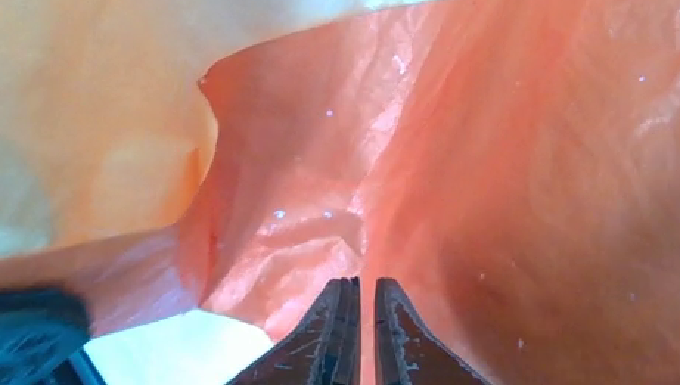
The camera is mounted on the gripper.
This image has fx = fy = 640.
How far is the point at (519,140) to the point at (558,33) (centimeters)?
2.5 cm.
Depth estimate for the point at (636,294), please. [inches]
5.0 in.
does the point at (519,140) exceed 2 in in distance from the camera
Yes.
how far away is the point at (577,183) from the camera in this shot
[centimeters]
13.5 cm.
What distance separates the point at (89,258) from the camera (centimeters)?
13.6 cm.
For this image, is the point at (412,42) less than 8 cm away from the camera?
No.
